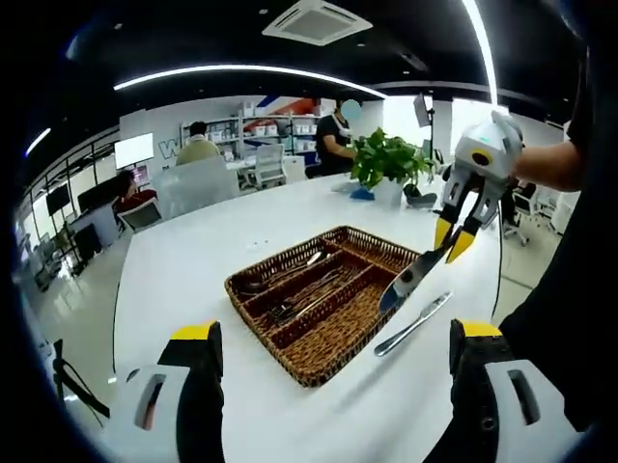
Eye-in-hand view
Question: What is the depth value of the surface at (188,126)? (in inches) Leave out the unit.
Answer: 128.8

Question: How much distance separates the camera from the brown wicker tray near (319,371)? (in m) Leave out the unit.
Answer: 0.212

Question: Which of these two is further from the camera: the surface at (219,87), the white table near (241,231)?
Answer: surface at (219,87)

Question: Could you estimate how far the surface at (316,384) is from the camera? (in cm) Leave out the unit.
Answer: 22.4

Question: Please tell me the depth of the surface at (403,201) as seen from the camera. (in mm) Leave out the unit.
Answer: 924

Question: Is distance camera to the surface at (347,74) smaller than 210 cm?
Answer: No

